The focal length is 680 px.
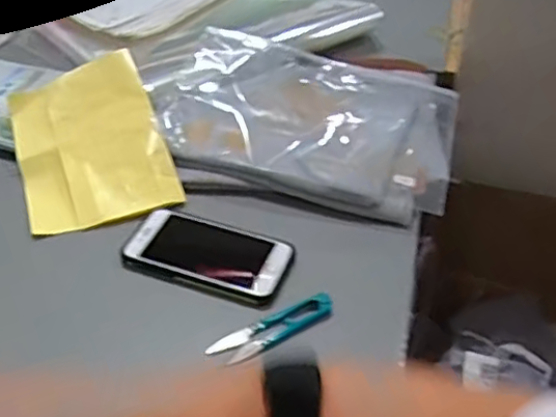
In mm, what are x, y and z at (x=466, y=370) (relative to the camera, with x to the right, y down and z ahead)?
(230, 199, 819)

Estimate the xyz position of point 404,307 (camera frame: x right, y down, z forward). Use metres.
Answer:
(0.104, 0.081, 0.552)

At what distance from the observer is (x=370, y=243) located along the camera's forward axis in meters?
0.597

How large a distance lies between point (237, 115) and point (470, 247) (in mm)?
433

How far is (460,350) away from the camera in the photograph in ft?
3.013

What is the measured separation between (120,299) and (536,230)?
1.851 ft

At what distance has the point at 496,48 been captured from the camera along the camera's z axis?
0.896 metres

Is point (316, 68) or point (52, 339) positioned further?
point (316, 68)

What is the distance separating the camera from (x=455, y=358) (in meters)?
0.891

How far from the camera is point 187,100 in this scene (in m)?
0.677

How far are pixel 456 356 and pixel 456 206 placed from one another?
202 millimetres

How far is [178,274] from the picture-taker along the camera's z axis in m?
0.572

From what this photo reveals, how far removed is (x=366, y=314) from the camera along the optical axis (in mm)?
550

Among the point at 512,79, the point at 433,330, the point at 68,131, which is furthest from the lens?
the point at 433,330

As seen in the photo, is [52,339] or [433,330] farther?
[433,330]

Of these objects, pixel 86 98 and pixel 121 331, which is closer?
pixel 121 331

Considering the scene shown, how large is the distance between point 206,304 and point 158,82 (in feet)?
0.855

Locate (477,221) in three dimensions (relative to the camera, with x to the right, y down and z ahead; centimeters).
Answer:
(27.6, 1.8, 92.5)

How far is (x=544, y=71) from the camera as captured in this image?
84.6 centimetres

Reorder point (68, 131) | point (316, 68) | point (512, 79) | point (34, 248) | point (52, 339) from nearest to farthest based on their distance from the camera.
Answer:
point (52, 339), point (34, 248), point (68, 131), point (316, 68), point (512, 79)

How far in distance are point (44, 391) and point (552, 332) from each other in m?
0.822

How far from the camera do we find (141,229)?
1.970 ft

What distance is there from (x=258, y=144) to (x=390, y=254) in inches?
6.44
